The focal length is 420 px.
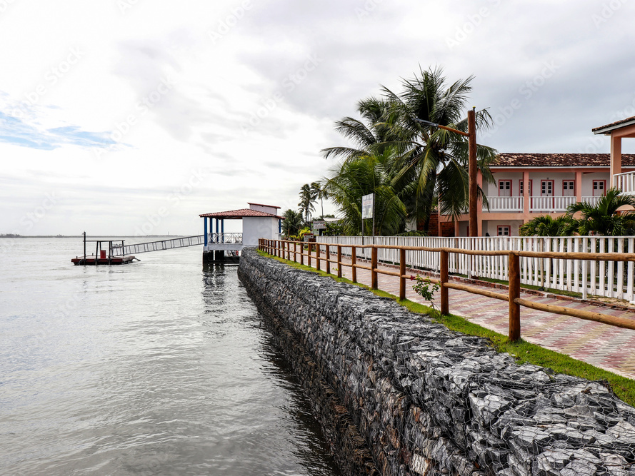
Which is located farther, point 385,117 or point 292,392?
point 385,117

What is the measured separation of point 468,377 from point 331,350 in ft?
13.5

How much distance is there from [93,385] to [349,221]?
1668 centimetres

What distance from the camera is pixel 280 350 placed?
429 inches

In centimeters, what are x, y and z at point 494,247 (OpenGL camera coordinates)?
(463, -26, -1084)

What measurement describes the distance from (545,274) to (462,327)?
500 centimetres

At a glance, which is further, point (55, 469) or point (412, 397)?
point (55, 469)

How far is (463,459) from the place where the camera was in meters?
2.77

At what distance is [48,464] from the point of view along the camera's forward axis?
5447 millimetres

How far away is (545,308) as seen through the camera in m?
3.76

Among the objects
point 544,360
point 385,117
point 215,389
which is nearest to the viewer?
point 544,360

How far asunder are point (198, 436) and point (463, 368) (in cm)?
447

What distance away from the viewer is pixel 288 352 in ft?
33.1

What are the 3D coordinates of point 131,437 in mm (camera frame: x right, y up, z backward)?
(-2691, -2890, -6063)

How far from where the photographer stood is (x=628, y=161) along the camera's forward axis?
25.7 meters

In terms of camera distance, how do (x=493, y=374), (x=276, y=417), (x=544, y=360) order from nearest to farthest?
(x=493, y=374)
(x=544, y=360)
(x=276, y=417)

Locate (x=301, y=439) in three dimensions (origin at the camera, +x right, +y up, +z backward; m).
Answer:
(-0.22, -2.90, -5.98)

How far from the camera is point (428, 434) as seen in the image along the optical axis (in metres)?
3.31

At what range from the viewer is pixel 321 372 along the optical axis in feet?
24.5

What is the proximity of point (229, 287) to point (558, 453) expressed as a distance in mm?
22297

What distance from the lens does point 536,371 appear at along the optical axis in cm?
327

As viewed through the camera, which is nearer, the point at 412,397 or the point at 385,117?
the point at 412,397

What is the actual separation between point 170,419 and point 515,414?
5763mm
